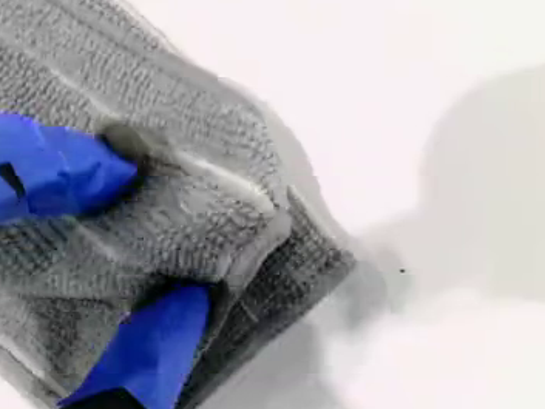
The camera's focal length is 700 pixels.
* **farther from lens, pixel <477, 135> or pixel <426, 349>:** Pixel <426, 349>.
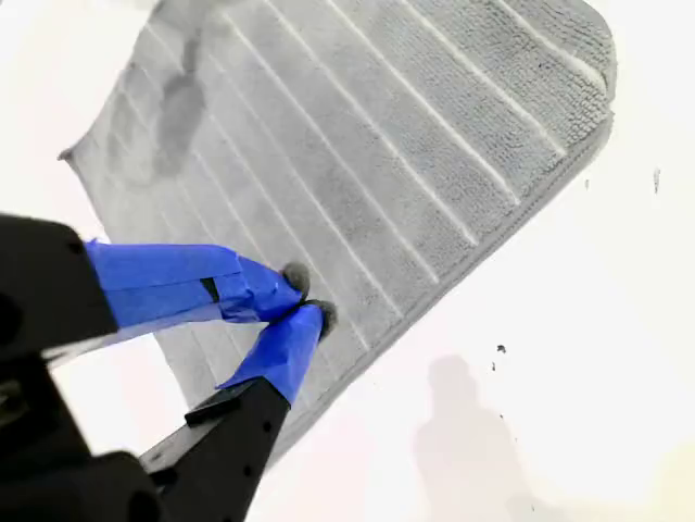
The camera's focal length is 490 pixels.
* **farther from lens, pixel <414, 280> or pixel <639, 370>:** Pixel <414, 280>.
